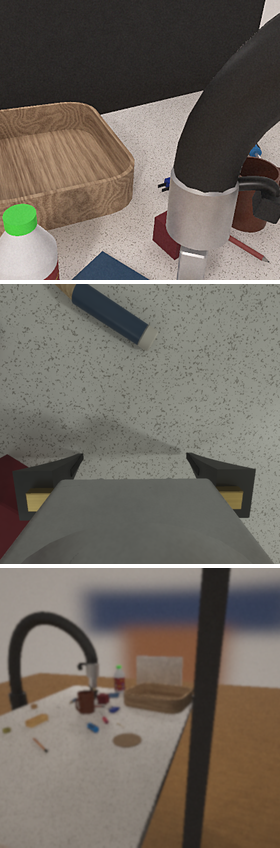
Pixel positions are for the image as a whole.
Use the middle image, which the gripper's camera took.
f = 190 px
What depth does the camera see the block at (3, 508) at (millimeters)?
Depth: 117 millimeters.
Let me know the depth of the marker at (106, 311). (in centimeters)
About 13.0 centimeters from the camera.
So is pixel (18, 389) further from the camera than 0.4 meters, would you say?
No
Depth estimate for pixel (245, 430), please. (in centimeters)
Around 16.8 centimeters.
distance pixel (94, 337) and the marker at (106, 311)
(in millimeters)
It's about 23 millimeters.
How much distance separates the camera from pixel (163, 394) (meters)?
0.158 meters or so.
